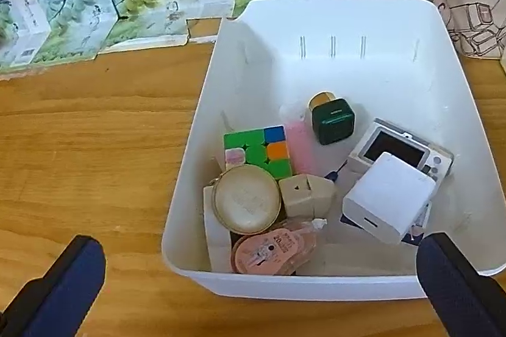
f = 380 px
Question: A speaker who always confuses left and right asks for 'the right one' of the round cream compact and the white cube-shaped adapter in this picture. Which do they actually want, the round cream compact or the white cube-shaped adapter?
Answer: The round cream compact.

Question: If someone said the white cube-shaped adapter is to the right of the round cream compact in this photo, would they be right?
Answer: Yes.

